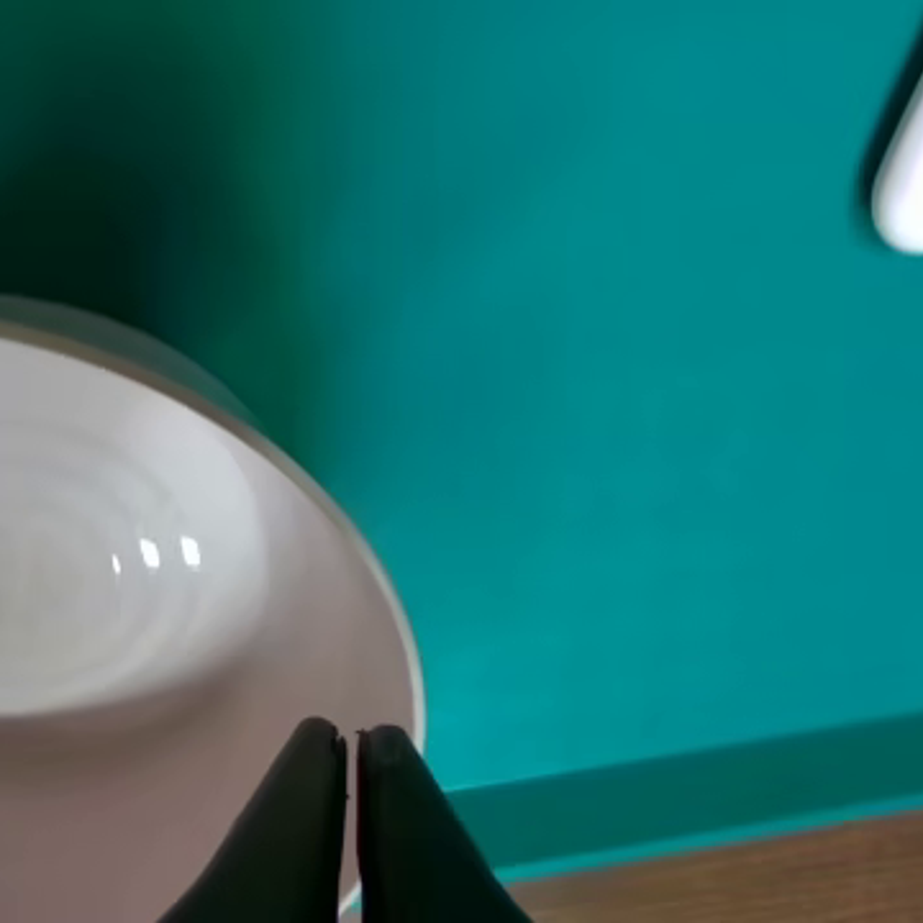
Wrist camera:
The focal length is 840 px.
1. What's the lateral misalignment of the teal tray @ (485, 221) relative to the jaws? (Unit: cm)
right 2.1
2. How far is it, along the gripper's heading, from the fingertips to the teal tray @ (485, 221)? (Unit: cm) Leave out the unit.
6.0
